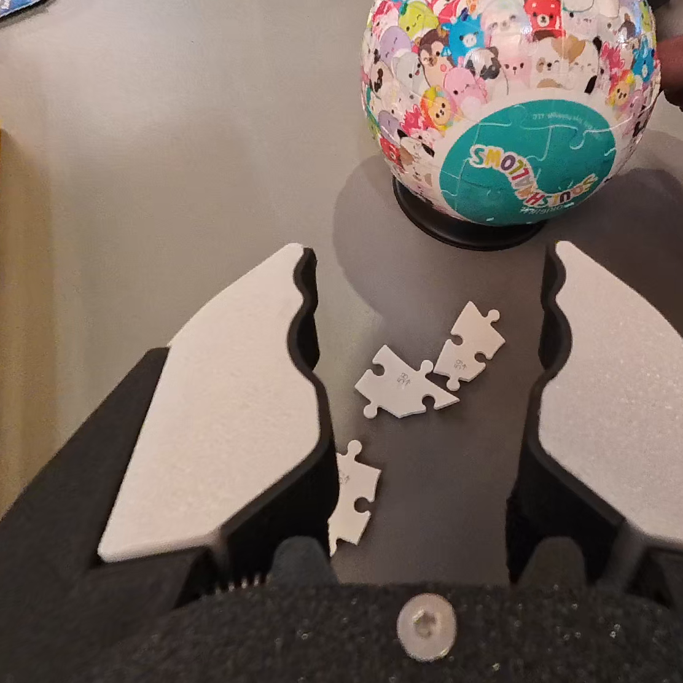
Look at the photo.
[request] 10 cm — is the point at (270,228) closer than that to the camera?
[reply] No
[request] Is the camera closer to the point at (542,79) than to the point at (221,484)?
[reply] No
[request] How big is the depth gap between the point at (320,20) and the point at (609,429)? Reply in plain English.
[reply] The point at (320,20) sits 26.3 cm further back.
[request] What's the range from the camera to the point at (577,328)? Reply in plain English.
[reply] The camera is 8.8 cm from the point at (577,328).
[request] Estimate the camera's range to the point at (660,160). Reply in plain English.
[reply] Somewhere near 27.2 cm.
